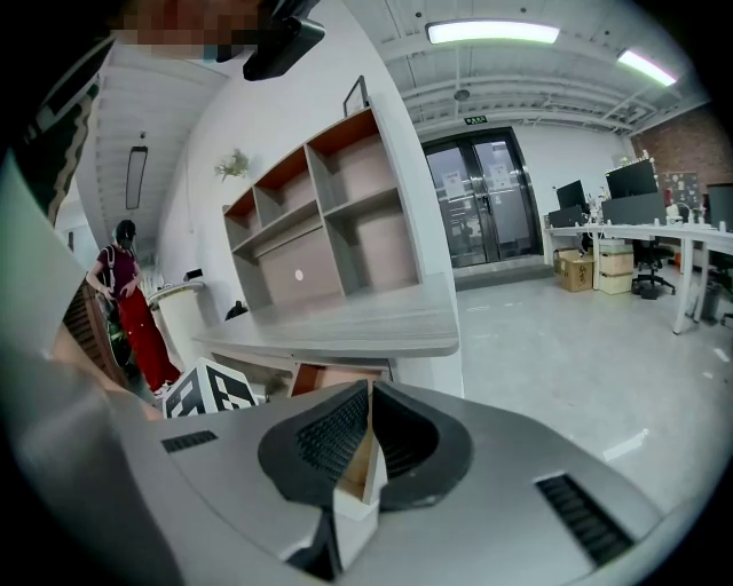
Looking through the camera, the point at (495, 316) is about 160.6 cm away.
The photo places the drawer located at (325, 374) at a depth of 35.4 cm.
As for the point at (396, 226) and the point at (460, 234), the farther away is the point at (460, 234).
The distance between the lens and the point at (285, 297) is 86.4 cm.
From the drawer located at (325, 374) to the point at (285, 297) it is 63.9 cm.
